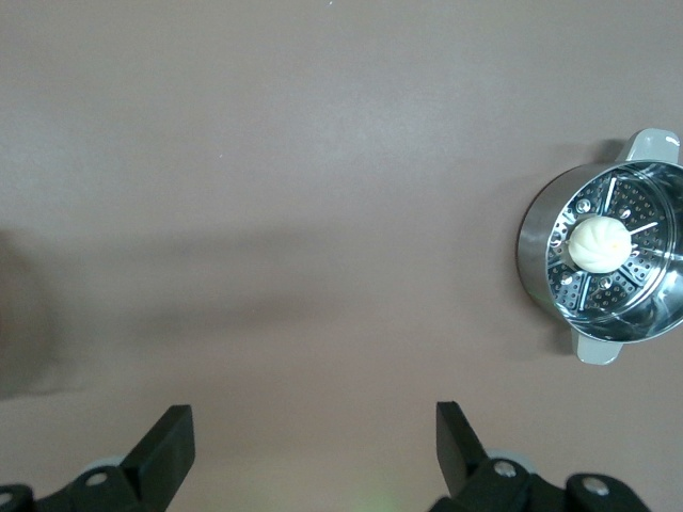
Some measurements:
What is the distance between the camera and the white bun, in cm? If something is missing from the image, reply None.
54.9 cm
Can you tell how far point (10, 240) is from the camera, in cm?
54.5 cm
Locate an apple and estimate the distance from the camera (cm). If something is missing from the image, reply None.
None
